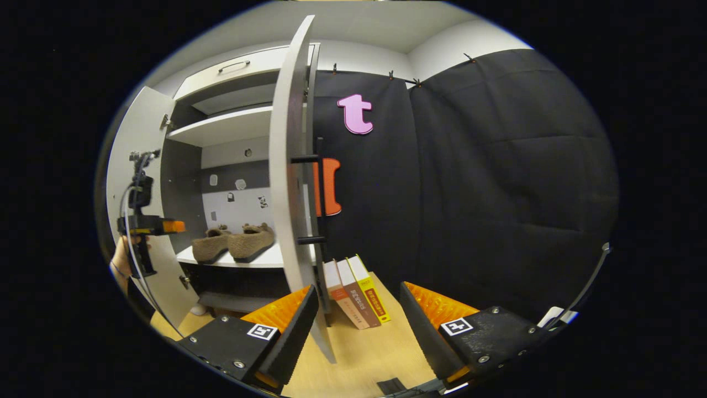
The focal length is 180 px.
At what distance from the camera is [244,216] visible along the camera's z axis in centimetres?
62.7

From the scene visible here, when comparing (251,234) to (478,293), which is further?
(478,293)

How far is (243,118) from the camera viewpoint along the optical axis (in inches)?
15.09

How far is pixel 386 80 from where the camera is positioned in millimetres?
825

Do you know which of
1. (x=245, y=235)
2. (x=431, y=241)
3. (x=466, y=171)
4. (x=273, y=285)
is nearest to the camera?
(x=245, y=235)

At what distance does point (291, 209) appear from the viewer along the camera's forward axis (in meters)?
0.165

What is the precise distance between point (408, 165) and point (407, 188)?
13.9 cm

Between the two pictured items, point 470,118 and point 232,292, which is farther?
point 470,118

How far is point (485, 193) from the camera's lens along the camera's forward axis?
0.611 meters

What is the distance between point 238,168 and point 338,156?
0.452 metres

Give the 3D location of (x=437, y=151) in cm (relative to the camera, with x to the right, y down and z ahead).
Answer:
(43.4, -31.0, 81.6)

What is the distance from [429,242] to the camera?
2.935 feet

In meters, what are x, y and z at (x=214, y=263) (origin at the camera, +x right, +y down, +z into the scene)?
(-0.388, 0.190, 0.348)

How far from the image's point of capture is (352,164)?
80.7 centimetres

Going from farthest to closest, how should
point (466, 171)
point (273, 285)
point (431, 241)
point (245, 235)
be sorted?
point (431, 241)
point (466, 171)
point (273, 285)
point (245, 235)

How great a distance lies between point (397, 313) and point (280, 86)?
754 millimetres

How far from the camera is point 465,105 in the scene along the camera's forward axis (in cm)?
59.9

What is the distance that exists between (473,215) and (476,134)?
422mm

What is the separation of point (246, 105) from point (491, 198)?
1131mm

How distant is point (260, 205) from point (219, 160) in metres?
0.295

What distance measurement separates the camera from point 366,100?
0.801 m

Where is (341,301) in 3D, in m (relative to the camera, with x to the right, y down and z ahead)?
(-0.037, 0.311, 0.424)

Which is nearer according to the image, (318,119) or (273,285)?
(273,285)
